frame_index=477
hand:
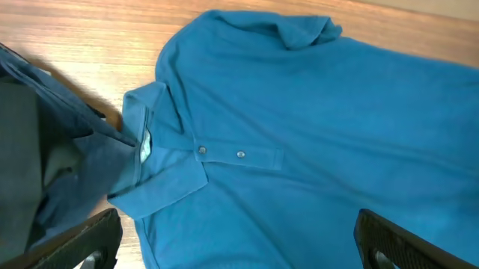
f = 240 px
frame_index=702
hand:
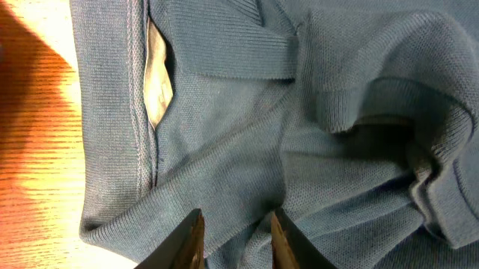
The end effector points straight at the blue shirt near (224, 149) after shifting 8 millimetres left and 9 millimetres up.
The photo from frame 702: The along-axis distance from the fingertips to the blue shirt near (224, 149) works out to 40 millimetres.
